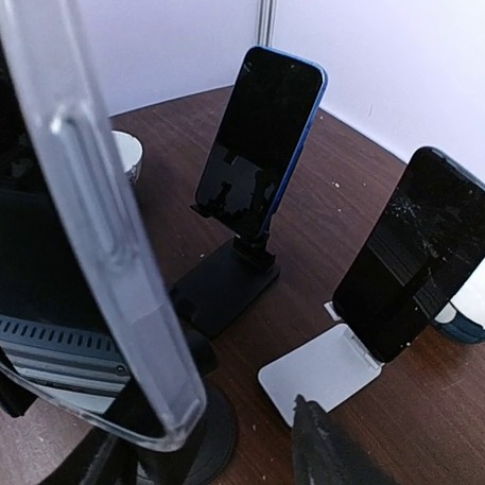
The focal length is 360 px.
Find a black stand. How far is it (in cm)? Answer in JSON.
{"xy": [226, 282], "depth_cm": 36.8}
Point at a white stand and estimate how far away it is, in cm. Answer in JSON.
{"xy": [329, 367], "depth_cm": 30.1}
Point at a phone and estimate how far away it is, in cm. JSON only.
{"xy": [443, 220], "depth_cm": 17.7}
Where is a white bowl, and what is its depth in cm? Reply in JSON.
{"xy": [130, 145], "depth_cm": 45.6}
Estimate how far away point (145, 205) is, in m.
0.458
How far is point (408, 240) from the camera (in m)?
0.201
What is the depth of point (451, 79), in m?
0.454
